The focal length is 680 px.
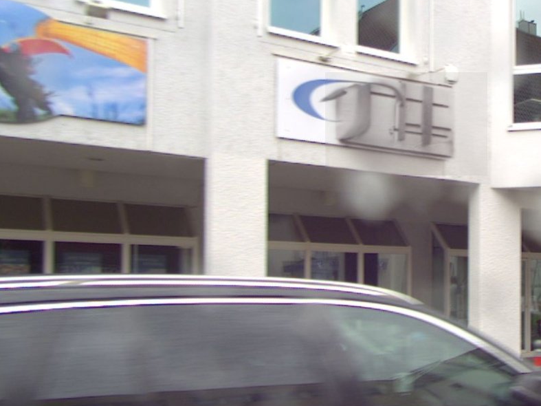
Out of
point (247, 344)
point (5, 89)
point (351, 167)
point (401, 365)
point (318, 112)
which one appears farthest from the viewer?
point (351, 167)

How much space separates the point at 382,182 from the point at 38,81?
5.32 metres

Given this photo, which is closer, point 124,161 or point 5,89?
point 5,89

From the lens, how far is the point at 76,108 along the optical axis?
808cm

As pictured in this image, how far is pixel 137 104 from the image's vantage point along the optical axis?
8327mm

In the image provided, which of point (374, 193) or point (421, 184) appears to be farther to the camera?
point (374, 193)

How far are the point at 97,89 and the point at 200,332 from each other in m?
5.34

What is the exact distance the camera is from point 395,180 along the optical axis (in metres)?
10.7

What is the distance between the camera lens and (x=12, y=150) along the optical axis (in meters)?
9.36

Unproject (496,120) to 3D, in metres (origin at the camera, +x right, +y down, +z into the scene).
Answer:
(3.39, -1.21, 9.90)

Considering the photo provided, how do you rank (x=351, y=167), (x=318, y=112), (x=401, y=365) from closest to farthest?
(x=401, y=365)
(x=318, y=112)
(x=351, y=167)

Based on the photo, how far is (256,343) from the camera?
8.02 ft

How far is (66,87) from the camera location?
317 inches

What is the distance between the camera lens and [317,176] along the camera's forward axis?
1059cm

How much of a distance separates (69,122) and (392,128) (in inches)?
158

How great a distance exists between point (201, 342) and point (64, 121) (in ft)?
16.4

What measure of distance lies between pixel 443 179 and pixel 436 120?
1193 millimetres

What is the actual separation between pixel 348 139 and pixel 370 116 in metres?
0.45

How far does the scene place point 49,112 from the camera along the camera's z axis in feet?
26.2

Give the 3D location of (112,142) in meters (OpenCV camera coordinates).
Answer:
(-1.79, -0.65, 8.50)

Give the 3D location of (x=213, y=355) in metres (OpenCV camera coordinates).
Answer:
(-0.27, 0.72, 3.39)

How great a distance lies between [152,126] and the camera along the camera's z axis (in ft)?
27.6

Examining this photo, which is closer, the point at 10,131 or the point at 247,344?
the point at 247,344
